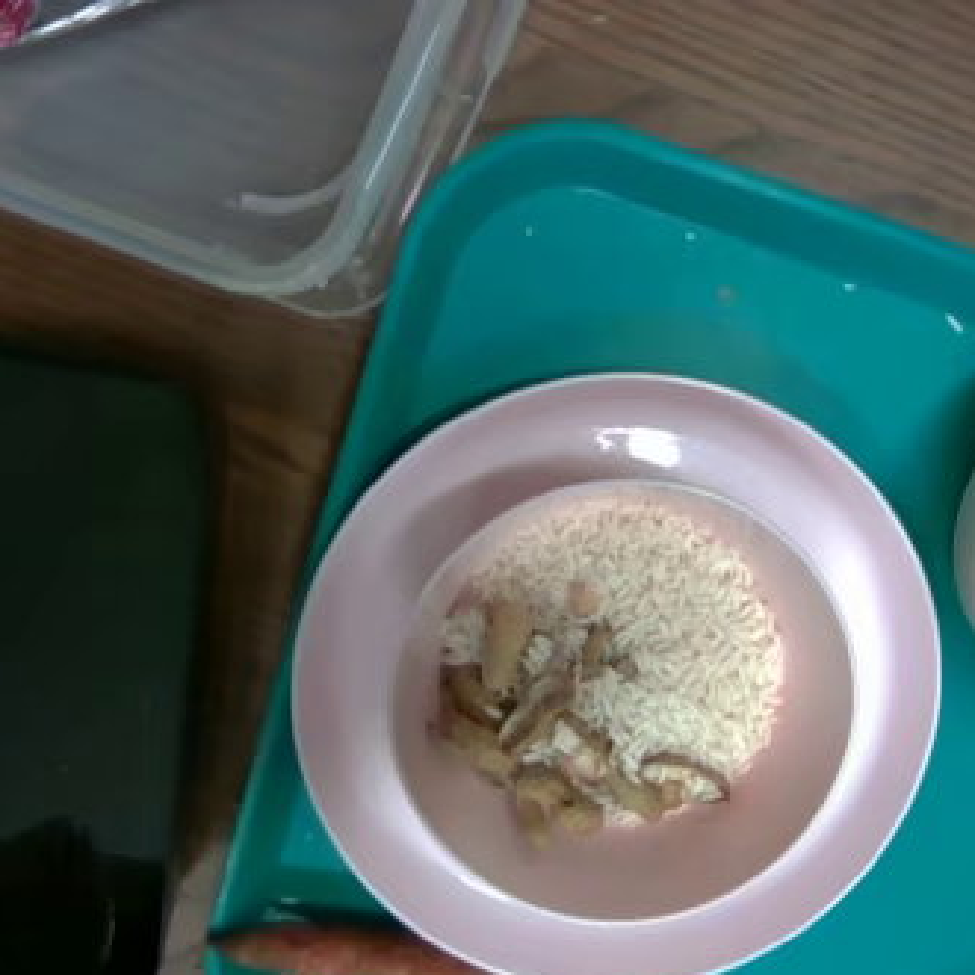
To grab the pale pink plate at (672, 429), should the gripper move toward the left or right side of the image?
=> Right.
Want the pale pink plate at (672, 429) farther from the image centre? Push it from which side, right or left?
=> Left.
